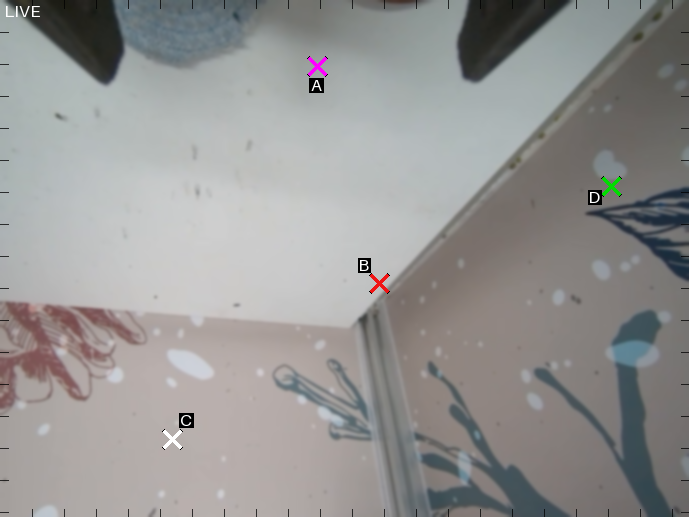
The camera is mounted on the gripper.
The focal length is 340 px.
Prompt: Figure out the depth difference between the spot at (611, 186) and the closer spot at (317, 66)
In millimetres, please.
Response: 91 millimetres.

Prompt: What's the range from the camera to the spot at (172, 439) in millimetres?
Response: 381 millimetres.

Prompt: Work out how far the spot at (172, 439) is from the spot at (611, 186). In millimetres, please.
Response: 487 millimetres.

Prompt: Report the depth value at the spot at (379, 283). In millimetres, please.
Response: 426 millimetres.

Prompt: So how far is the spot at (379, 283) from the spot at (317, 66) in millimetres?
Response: 263 millimetres.

